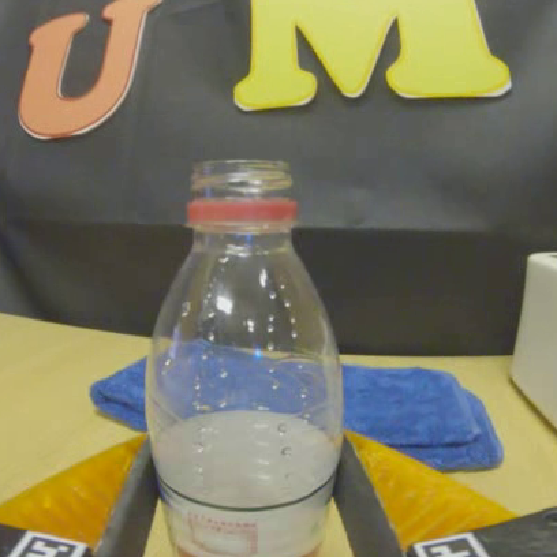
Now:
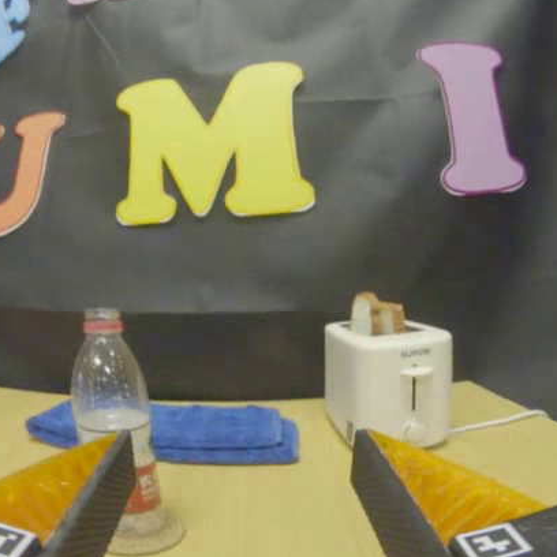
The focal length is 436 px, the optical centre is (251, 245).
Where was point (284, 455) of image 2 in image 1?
[484, 456]
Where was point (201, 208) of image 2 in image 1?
[353, 87]
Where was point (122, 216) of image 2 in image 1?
[242, 99]
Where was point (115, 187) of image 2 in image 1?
[232, 64]
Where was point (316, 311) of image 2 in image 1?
[513, 235]
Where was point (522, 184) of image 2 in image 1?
out of view
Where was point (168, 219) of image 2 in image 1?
[307, 101]
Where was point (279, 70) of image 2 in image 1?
out of view
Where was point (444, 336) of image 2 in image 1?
out of view
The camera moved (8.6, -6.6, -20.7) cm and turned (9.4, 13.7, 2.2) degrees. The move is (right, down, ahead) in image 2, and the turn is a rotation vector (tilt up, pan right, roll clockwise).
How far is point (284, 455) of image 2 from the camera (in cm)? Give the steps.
In image 1: (484, 456)
Lens distortion: too large to triangulate
Estimated depth ≈ 48.1 cm
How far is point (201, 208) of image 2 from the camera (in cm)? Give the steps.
In image 1: (353, 87)
Lens distortion: too large to triangulate
Estimated depth ≈ 76.1 cm
